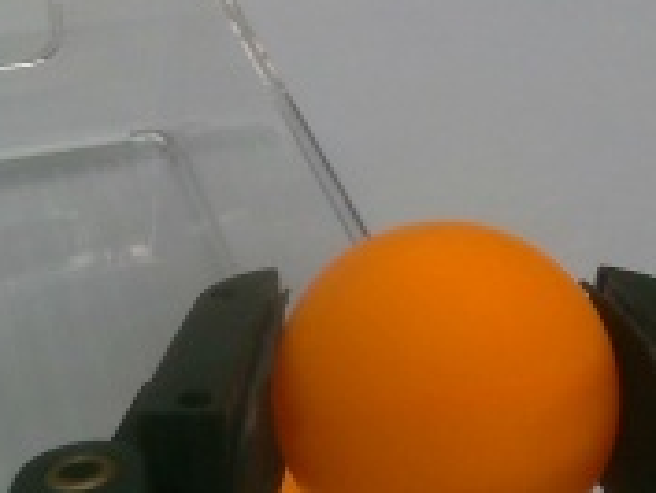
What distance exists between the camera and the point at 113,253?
24.7 centimetres

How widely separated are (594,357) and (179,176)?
0.697 ft

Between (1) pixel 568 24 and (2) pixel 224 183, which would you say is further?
(1) pixel 568 24

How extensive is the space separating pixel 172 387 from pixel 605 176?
26.6 cm

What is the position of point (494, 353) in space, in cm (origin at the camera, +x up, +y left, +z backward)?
(-0.9, -1.4, -6.9)

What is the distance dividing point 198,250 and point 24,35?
4.59 inches

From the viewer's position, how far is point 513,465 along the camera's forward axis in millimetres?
69

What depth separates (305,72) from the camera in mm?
316

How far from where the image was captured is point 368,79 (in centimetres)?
32.0

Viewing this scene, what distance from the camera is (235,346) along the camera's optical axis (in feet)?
0.267

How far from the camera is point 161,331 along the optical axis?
23.2cm

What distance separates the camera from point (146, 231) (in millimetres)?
255

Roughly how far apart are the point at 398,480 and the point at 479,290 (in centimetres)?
1.8

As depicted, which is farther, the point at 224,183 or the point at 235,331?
the point at 224,183

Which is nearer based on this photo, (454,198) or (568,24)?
(454,198)

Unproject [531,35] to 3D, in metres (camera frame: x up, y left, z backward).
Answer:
(0.093, -0.090, -0.357)

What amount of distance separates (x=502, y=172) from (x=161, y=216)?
0.413 ft

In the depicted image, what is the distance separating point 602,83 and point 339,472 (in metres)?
0.308

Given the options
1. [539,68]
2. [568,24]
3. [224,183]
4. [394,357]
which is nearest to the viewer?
[394,357]

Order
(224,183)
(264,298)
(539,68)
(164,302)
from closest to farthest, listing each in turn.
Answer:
(264,298) → (164,302) → (224,183) → (539,68)

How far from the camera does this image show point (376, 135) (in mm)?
300

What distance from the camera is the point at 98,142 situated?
0.900 ft

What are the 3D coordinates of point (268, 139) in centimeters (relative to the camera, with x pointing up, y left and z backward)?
(3.8, 2.1, -28.9)
